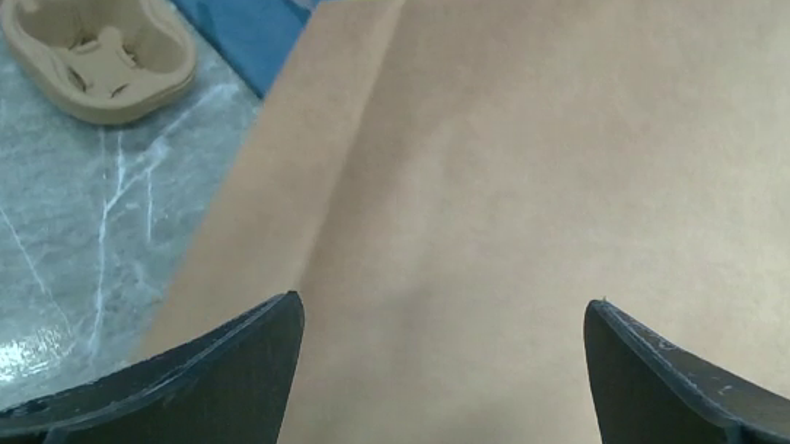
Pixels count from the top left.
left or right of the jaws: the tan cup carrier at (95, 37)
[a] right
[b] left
[b]
